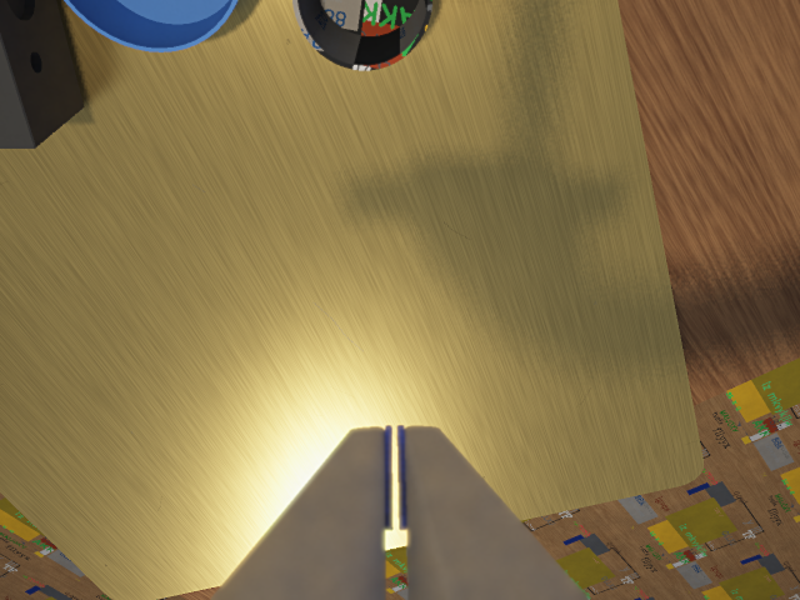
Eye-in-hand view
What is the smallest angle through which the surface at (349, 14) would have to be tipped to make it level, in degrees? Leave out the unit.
0
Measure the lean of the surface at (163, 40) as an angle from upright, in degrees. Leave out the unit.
5
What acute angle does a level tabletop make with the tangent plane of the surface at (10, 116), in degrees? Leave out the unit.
0
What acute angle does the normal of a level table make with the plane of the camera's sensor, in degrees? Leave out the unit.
56
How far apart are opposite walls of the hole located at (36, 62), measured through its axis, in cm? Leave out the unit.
0.8
